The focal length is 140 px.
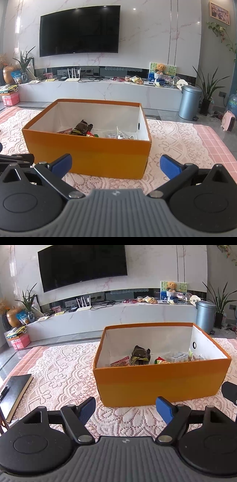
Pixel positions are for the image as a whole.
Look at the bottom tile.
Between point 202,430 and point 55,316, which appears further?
point 55,316

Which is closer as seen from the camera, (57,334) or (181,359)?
(181,359)

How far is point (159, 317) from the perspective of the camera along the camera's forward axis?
1.600 m

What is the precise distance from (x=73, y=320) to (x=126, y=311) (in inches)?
27.72

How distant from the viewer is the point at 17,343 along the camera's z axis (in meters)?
1.661

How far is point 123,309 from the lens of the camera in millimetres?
1574

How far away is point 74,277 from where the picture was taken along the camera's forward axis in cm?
146.0

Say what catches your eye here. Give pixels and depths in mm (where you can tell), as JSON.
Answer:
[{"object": "red flat wrapper", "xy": [120, 361], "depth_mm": 414}, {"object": "open orange cardboard box", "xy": [161, 383], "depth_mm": 254}, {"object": "black notebook", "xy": [16, 389], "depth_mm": 370}, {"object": "white lace tablecloth", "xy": [61, 372]}, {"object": "dark brown crinkled packet", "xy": [140, 356]}]

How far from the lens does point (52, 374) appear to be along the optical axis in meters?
0.439

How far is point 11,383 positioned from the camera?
15.67 inches

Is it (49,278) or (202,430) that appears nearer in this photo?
(202,430)

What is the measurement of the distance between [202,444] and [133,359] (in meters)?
0.341

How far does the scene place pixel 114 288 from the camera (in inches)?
64.50

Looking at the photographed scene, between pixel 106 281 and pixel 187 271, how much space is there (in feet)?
3.690

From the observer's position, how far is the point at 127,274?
1.505m

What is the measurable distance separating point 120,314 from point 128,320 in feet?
0.410

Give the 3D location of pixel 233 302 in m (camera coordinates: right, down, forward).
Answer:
(1.947, -1.083, 1.510)

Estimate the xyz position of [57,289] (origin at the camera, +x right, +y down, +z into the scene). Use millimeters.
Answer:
(-892, -1068, 1635)
